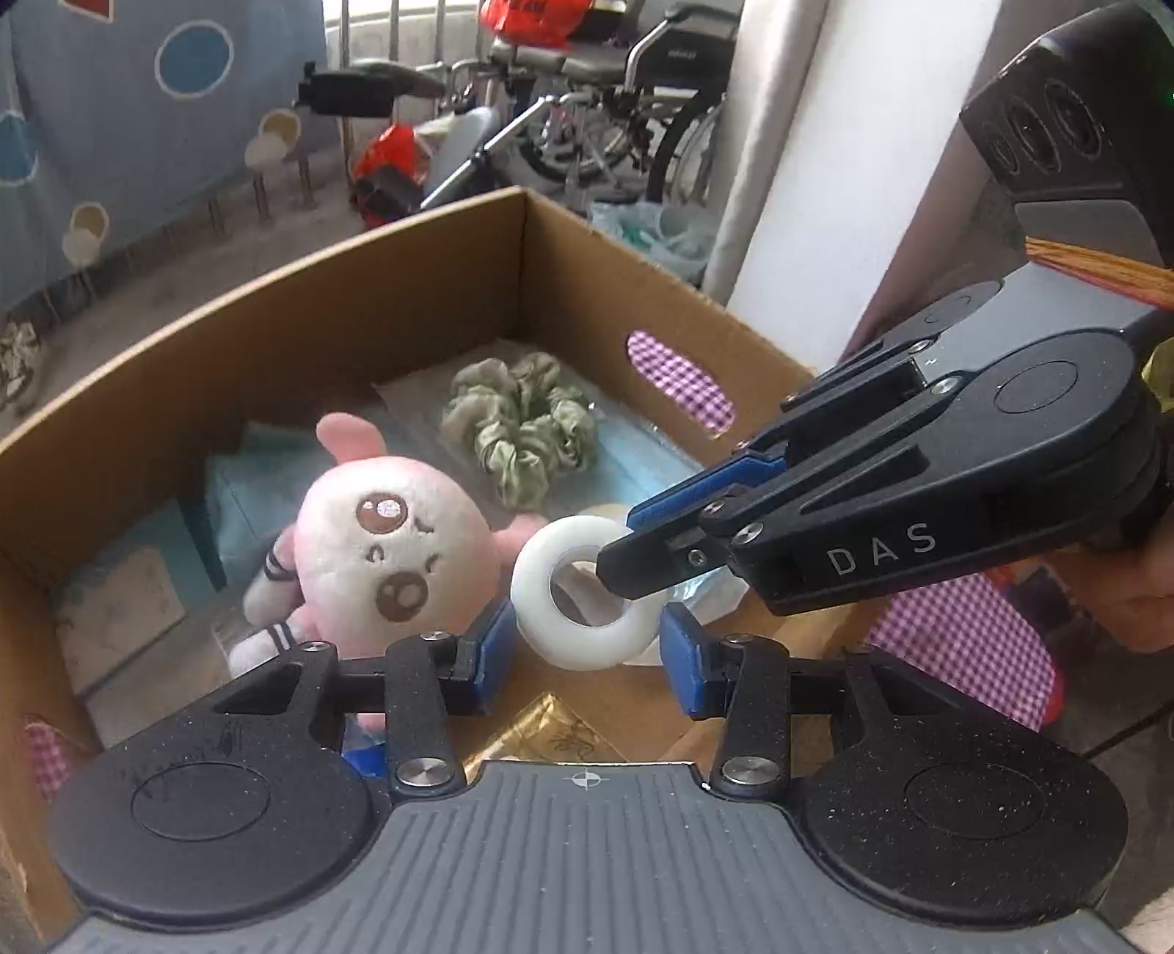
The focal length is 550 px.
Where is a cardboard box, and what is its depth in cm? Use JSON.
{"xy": [397, 299], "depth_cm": 28.0}
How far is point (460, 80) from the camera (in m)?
1.032
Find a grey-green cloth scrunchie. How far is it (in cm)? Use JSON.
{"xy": [527, 428], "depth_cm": 26.5}
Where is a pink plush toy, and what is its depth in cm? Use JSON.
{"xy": [389, 551], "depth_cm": 18.7}
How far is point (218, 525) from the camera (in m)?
0.205
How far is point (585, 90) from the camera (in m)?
0.864
